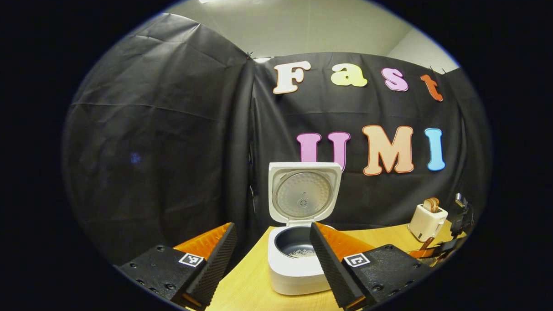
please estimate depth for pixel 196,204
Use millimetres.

474

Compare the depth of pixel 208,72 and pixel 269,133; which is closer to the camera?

pixel 208,72

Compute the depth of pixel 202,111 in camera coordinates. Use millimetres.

522

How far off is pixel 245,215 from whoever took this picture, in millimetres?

778

